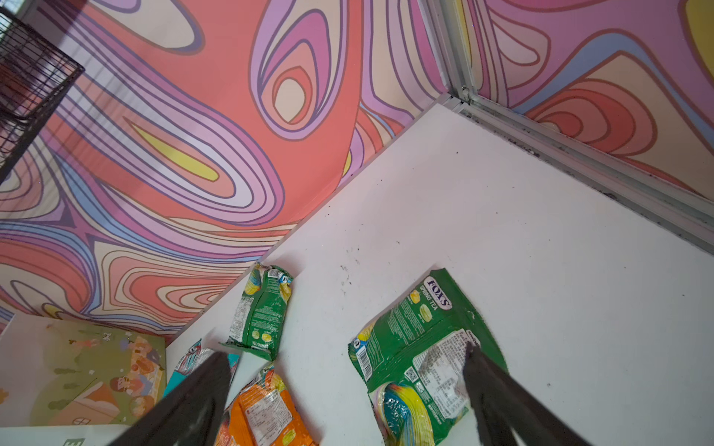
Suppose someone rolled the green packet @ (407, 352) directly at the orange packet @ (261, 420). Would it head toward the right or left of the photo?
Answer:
Left
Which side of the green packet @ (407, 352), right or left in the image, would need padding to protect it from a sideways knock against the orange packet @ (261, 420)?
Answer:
Left
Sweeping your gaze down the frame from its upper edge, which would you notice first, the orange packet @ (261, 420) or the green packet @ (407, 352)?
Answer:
The green packet
